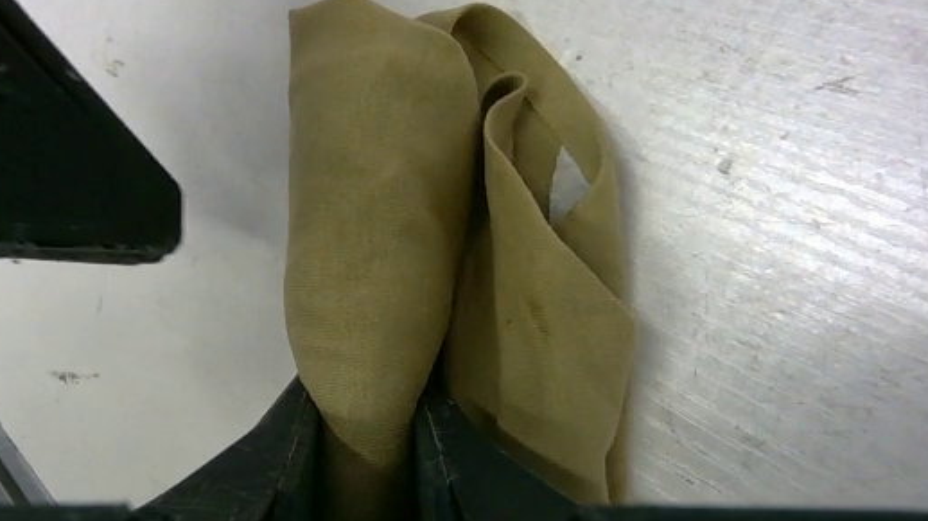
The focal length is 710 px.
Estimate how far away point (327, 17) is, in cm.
13.0
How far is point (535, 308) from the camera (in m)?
0.122
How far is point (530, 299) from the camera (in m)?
0.123
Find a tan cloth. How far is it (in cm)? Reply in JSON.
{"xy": [433, 123], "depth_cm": 12.7}
